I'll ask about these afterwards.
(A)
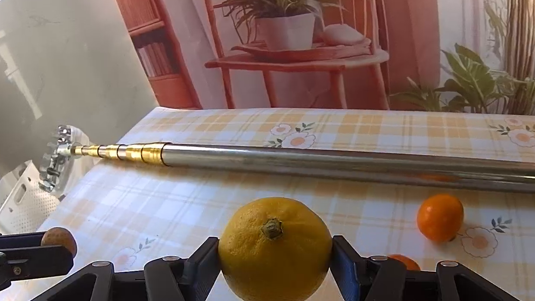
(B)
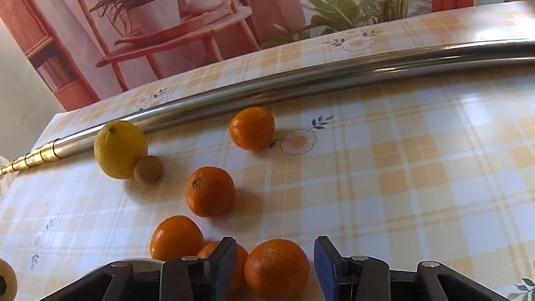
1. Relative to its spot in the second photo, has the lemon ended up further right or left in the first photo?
right
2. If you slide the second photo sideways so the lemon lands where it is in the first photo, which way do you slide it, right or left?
right
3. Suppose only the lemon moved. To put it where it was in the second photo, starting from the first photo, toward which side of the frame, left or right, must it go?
left
